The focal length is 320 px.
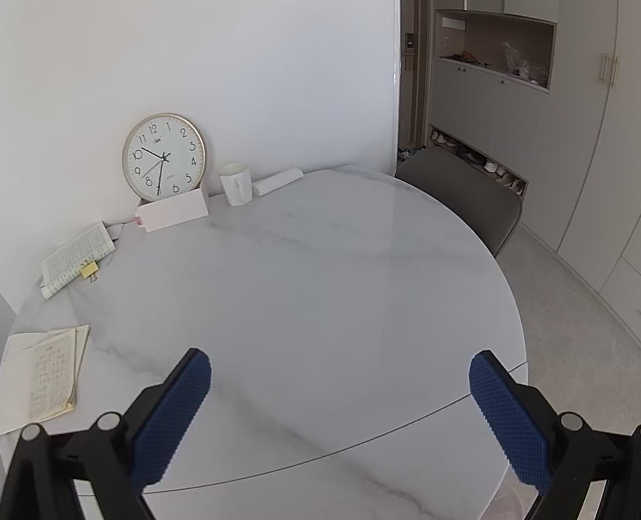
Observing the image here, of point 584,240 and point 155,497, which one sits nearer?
point 155,497

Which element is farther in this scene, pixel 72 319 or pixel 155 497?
pixel 72 319

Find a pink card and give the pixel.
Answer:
[173,211]

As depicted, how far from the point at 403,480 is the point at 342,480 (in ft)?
0.256

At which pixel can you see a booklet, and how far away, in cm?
(77, 259), 68.7 cm

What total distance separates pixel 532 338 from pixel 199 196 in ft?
4.850

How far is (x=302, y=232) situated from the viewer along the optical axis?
2.396 feet

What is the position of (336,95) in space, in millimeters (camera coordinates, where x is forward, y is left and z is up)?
(849, -41, 481)

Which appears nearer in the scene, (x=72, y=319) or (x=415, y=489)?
(x=415, y=489)

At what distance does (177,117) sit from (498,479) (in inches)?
38.85

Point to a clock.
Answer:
[164,156]

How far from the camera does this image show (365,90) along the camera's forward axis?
2.844ft

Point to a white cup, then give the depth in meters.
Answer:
[234, 183], 0.801 meters

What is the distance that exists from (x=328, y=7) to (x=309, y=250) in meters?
0.666

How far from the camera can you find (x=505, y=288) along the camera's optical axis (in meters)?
0.553

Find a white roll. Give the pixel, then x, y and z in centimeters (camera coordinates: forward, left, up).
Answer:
(276, 181), at (89.1, 12.6, 22.4)

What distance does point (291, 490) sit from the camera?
330 millimetres

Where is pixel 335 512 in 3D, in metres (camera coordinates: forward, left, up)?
(0.304, -0.013, -0.309)

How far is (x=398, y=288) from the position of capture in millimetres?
578

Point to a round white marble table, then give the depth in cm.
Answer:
(293,305), 56.8 cm

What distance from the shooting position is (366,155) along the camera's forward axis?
1.012 m

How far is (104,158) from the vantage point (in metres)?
0.710

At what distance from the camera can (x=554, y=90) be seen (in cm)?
124.7
